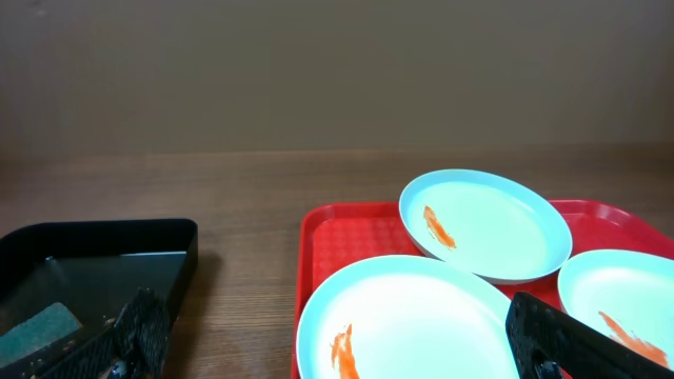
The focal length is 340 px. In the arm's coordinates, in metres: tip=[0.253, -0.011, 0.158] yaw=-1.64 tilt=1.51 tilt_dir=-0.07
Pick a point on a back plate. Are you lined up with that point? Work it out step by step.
Back plate: at (484, 223)
Spot straight below the gripper: below the image
Gap right in the image ~ 0.181 m
Gap up in the image ~ 0.273 m
Image right, in the arm's axes = (cos(yaw), sin(yaw)) = (cos(-1.64), sin(-1.64)) = (-0.069, -0.998)
Image up, in the arm's axes = (-sin(yaw), cos(yaw)) = (0.998, -0.069)
Move = gap right * image right + gap up * image up = 0.181 * (-0.069, -0.998) + 0.273 * (0.998, -0.069) = (0.260, -0.199) m
Goal = tip + move = (0.253, -0.011) + (0.260, -0.199) = (0.513, -0.210) m
Distance to move = sqrt(0.260**2 + (-0.199)**2) = 0.327 m
Lined up (within 0.02 m)? 0.327 >= 0.02, so no
